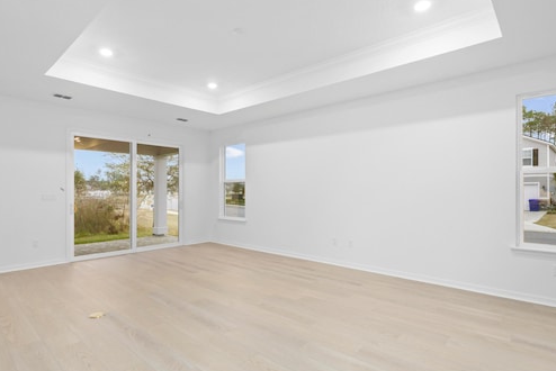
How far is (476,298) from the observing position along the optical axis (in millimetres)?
3538

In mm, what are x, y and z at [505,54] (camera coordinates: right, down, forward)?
(2325, -1335, 3389)

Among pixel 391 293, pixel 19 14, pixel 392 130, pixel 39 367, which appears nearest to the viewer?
pixel 39 367

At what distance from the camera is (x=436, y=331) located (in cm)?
271

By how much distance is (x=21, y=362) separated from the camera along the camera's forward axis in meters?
2.03

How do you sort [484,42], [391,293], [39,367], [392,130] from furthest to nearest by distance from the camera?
[392,130] > [391,293] > [484,42] > [39,367]

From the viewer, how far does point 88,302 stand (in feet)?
10.4

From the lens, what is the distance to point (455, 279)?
12.8 feet

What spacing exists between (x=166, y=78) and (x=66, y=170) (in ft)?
7.51

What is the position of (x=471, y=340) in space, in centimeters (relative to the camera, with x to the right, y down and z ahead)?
(154, 124, 255)

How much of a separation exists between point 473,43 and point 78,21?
3594 mm

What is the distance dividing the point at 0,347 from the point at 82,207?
3369mm

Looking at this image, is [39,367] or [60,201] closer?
[39,367]

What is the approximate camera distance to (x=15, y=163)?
4506 millimetres

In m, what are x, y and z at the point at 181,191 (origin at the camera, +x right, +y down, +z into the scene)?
(-2.09, 0.14, 6.69)

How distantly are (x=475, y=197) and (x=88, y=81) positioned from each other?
505cm

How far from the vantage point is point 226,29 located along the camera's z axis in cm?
332

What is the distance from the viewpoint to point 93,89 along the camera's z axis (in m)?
4.21

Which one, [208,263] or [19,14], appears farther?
[208,263]

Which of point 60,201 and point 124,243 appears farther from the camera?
point 124,243

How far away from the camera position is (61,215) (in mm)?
4930

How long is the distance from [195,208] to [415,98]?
189 inches

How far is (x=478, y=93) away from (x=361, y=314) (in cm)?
290
